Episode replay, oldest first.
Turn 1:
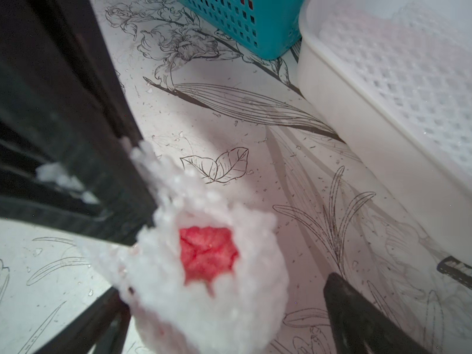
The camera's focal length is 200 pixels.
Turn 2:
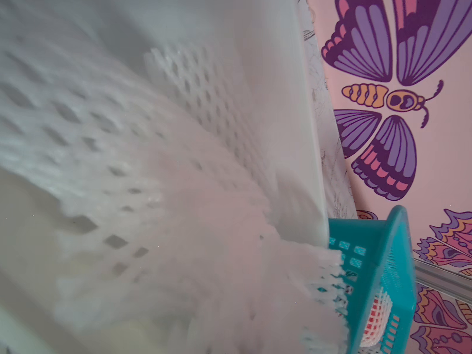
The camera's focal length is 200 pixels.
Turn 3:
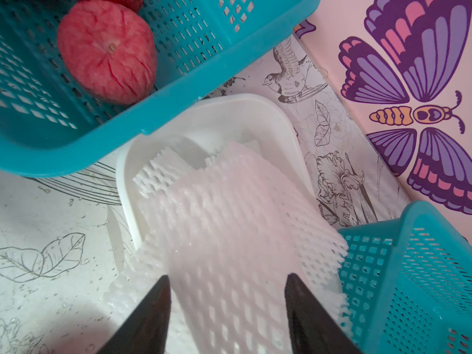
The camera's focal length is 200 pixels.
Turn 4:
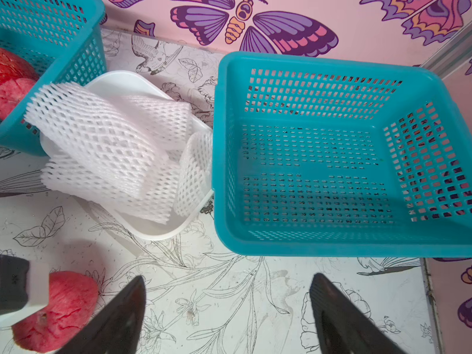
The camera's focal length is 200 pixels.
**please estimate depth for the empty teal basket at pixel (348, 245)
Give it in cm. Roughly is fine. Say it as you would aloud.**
Twenty-one centimetres.

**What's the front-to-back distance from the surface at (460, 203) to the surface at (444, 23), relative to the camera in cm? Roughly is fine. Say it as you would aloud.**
Seven centimetres.

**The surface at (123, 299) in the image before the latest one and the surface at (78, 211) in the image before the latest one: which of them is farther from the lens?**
The surface at (78, 211) in the image before the latest one.

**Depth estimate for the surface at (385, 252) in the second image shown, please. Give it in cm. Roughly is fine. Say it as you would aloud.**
Sixteen centimetres.

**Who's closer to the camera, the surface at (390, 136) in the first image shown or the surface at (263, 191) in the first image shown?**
The surface at (390, 136) in the first image shown.

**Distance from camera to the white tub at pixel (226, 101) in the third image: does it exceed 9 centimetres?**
Yes.

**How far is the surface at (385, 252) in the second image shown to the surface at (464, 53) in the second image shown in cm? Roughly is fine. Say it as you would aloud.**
Twenty-one centimetres.

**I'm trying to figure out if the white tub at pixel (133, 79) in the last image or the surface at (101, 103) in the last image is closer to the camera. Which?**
The surface at (101, 103) in the last image.

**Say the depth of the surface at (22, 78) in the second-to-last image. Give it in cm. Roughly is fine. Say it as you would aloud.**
Fourteen centimetres.

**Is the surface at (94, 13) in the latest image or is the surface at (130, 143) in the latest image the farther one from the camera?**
The surface at (94, 13) in the latest image.

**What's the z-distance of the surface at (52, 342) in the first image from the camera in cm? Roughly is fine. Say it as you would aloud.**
Six centimetres.

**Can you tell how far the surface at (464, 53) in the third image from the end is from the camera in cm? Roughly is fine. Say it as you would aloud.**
Twenty-one centimetres.

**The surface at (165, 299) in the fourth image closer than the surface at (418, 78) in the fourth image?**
Yes.

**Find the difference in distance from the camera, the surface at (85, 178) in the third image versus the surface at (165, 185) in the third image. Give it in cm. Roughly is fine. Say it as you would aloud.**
Three centimetres.

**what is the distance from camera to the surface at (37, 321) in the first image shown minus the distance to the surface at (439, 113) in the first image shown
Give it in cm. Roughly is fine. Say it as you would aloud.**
Two centimetres.

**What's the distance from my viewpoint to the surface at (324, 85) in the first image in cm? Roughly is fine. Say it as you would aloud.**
Sixteen centimetres.

